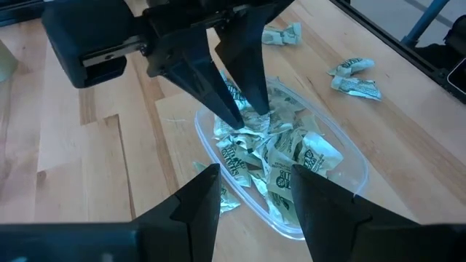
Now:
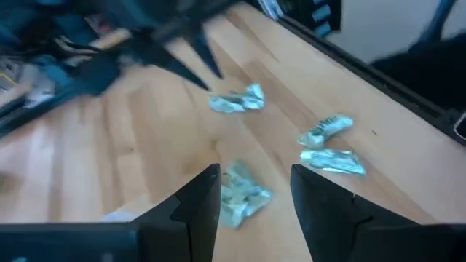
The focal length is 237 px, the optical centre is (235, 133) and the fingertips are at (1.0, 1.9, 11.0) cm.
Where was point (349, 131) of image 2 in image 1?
[368, 71]
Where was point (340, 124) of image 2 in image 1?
[364, 64]
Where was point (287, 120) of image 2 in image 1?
[318, 57]
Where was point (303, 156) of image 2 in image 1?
[333, 82]
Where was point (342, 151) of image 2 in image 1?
[366, 80]
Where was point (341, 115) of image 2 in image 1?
[365, 58]
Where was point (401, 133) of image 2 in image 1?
[407, 79]
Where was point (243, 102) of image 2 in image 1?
[283, 36]
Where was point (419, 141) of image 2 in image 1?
[419, 86]
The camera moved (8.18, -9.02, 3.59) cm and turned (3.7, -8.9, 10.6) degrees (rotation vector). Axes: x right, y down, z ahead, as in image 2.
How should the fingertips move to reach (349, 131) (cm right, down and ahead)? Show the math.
Match in image 1: (368, 71)
Lens distortion: small
Corrected for the turn = (368, 71) rotated by (-3.7, 8.9, -10.6) degrees = (404, 53)
Parallax in y = 53 - 131 = -78 px
Pixels from centre = 53 - 133 = -80 px
Depth = (focal length * move down - pixels from centre * move ahead) / parallax = (237 * (-9.02) - (-80) * 3.59) / (-78) = (-2137.74 - (-287.2)) / (-78) = -1850.54 / (-78) = 23.7 cm
Right of the camera = (x - centre x) * depth / focal length = (349 - 235) * 23.7 / 237 = 11.4 cm
Down from the camera = (y - centre y) * depth / focal length = (131 - 133) * 23.7 / 237 = -0.2 cm
Offset = (right, down, depth) - fingertips = (11.4, -0.2, 23.7) - (1.0, 1.9, 11.0) = (10.4, -2.1, 12.7) cm
If I closed now, would that point be between the fingertips? no
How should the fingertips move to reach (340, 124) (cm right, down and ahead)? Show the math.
Match in image 1: (364, 64)
Lens distortion: small
Corrected for the turn = (364, 64) rotated by (-3.7, 8.9, -10.6) degrees = (397, 47)
Parallax in y = 47 - 124 = -77 px
Pixels from centre = 47 - 133 = -86 px
Depth = (focal length * move down - pixels from centre * move ahead) / parallax = (237 * (-9.02) - (-86) * 3.59) / (-77) = (-2137.74 - (-308.74)) / (-77) = -1829 / (-77) = 23.8 cm
Right of the camera ≈ 10.7 cm
Down from the camera ≈ -0.9 cm
Offset = (right, down, depth) - fingertips = (10.7, -0.9, 23.8) - (1.0, 1.9, 11.0) = (9.7, -2.8, 12.8) cm
If I closed now, would that point be between the fingertips? no
